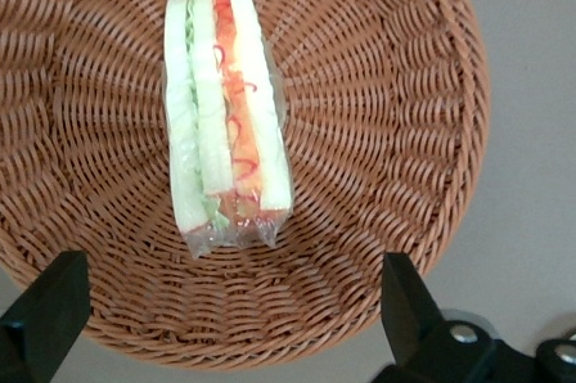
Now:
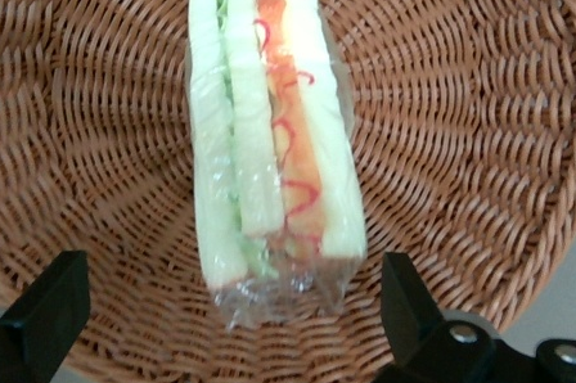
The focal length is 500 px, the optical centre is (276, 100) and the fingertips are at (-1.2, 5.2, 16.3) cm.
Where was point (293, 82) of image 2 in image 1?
[241, 90]
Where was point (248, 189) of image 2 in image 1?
[207, 162]
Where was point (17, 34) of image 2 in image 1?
[26, 59]
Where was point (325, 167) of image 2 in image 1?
[262, 146]
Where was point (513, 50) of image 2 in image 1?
[419, 65]
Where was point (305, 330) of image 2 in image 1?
[263, 296]
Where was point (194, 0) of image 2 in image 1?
[168, 30]
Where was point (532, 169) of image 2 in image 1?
[436, 157]
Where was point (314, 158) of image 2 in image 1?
[254, 141]
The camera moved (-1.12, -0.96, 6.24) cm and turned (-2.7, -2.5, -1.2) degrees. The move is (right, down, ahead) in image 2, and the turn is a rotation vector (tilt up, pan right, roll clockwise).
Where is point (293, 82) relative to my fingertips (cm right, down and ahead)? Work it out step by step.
Same point in image 1: (241, 90)
Lens distortion: small
Corrected for the turn = (241, 90) rotated by (2.7, 2.5, 1.2) degrees = (263, 66)
Shift in x = 263 - 293 = -30 px
Pixels from centre = 263 - 276 = -13 px
Depth = (focal length × move right - pixels from centre × move ahead) / shift = (500 × (-1.12) - (-13) × 6.24) / (-30) = (-560 - (-81.12)) / (-30) = -478.88 / (-30) = 16.0 cm
Right of the camera = (x - centre x) × depth / focal length = (293 - 276) × 16.0 / 500 = 0.5 cm
Down from the camera = (y - centre y) × depth / focal length = (82 - 100) × 16.0 / 500 = -0.6 cm
From the fingertips = (right, down, depth) - fingertips = (0.5, -0.6, 16.0) - (-1.2, 5.2, 16.3) = (1.7, -5.8, -0.3) cm
Would closing now pinch that exact spot? no
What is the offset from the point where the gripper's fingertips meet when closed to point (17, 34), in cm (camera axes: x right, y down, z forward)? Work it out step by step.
Same point in image 1: (26, 59)
Lens distortion: small
Corrected for the turn = (26, 59) rotated by (2.7, 2.5, 1.2) degrees = (53, 31)
Shift in x = 53 - 17 = 36 px
Pixels from centre = 53 - 276 = -223 px
Depth = (focal length × move right - pixels from centre × move ahead) / shift = (500 × (-1.12) - (-223) × 6.24) / 36 = (-560 - (-1391.52)) / 36 = 831.52 / 36 = 23.1 cm
Right of the camera = (x - centre x) × depth / focal length = (17 - 276) × 23.1 / 500 = -12.0 cm
Down from the camera = (y - centre y) × depth / focal length = (34 - 100) × 23.1 / 500 = -3.0 cm
From the fingertips = (right, down, depth) - fingertips = (-12.0, -3.0, 23.1) - (-1.2, 5.2, 16.3) = (-10.8, -8.2, 6.8) cm
Would closing now pinch that exact spot? no
